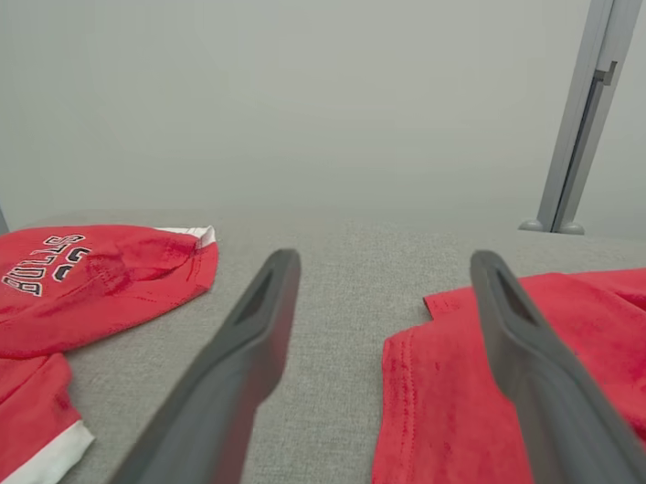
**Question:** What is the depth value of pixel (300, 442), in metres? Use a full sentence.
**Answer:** The z-distance from the camera to pixel (300, 442) is 0.225m.

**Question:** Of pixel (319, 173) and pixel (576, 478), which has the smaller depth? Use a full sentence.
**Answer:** Of pixel (319, 173) and pixel (576, 478), the shallower in depth is pixel (576, 478).

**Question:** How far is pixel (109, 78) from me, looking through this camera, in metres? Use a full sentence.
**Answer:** The camera is separated from pixel (109, 78) by 0.734m.

